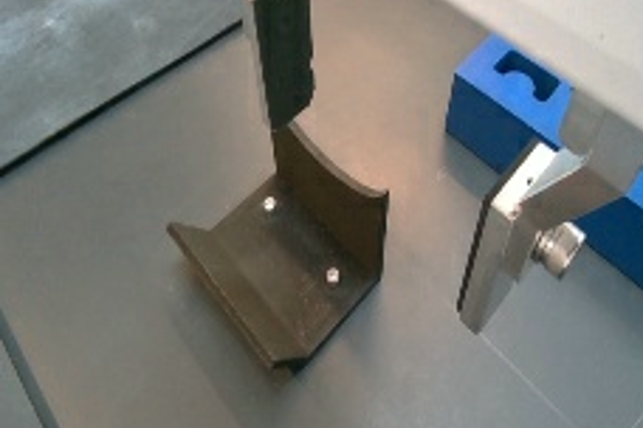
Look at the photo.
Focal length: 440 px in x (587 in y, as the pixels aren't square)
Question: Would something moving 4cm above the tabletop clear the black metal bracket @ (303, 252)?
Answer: No.

